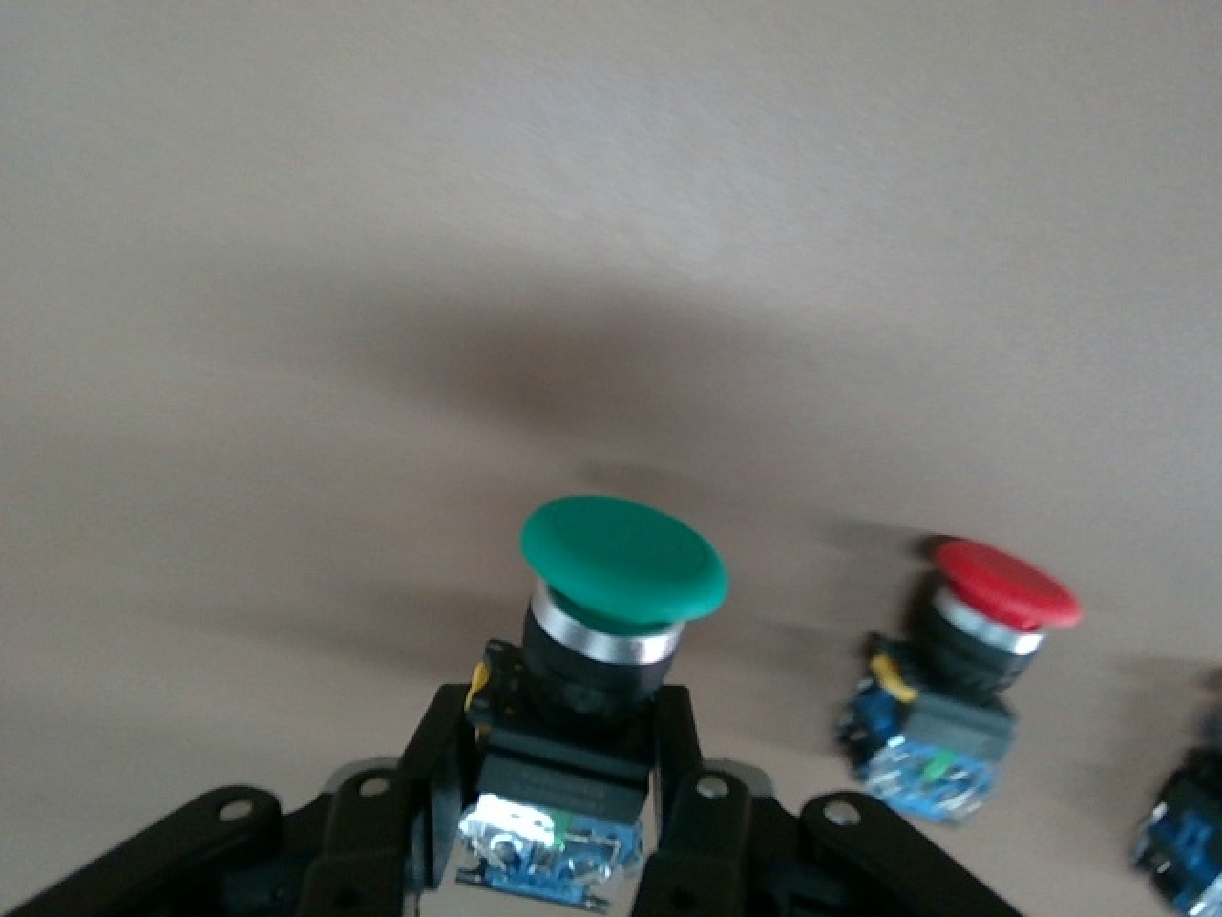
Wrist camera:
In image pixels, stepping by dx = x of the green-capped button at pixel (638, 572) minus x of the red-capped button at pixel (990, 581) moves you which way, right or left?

left

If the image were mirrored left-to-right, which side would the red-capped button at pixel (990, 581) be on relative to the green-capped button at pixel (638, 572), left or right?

left

